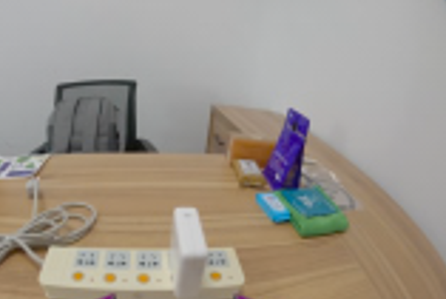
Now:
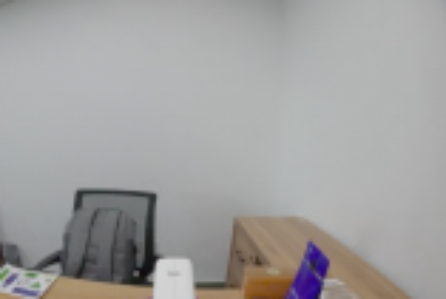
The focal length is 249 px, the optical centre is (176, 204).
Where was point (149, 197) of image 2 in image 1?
[129, 85]
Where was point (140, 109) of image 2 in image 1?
[117, 9]
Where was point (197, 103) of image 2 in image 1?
[175, 3]
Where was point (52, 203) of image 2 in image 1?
[29, 107]
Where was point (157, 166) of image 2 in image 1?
[134, 60]
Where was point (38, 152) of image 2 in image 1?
[13, 61]
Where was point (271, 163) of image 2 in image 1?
[247, 60]
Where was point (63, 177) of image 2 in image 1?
[40, 80]
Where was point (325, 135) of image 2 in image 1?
[302, 39]
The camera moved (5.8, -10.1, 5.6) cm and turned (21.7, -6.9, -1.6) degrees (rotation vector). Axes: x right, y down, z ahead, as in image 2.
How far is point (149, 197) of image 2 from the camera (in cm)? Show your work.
Same point in image 1: (129, 85)
Lens distortion: too large to triangulate
Depth by eye ~ 118.6 cm
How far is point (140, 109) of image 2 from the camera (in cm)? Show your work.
Same point in image 1: (117, 9)
Lens distortion: too large to triangulate
Depth by eye ~ 152.9 cm
